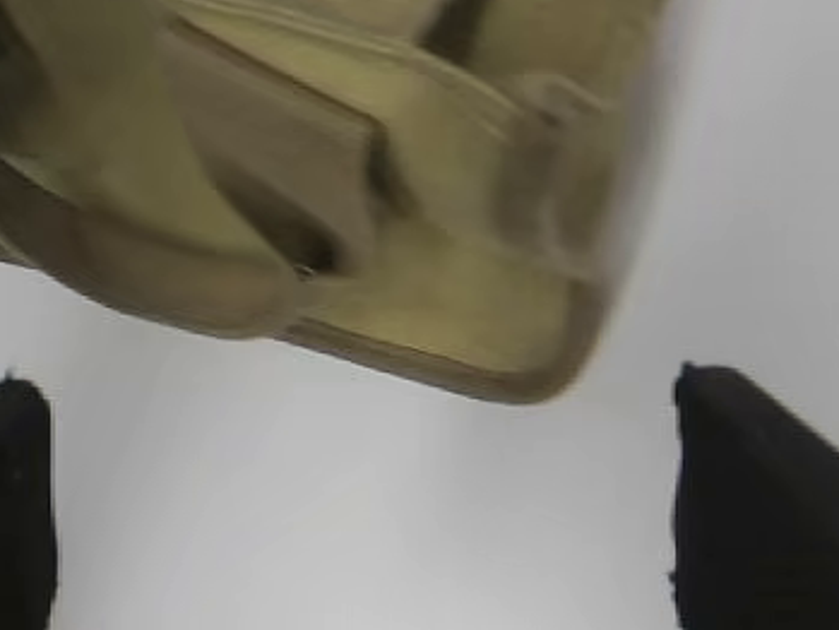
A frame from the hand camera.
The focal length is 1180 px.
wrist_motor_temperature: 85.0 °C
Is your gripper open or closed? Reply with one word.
Open

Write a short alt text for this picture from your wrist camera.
Tan item with brown edging between gripper fingers

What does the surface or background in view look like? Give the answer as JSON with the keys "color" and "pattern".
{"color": "white", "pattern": "plain"}

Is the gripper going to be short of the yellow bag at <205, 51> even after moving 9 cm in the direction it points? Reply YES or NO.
YES

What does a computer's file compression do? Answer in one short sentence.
It encodes data so that it takes up less storage space.

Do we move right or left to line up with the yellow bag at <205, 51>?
Left

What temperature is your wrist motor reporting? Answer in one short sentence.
My wrist motor is reporting 85.0 °C.

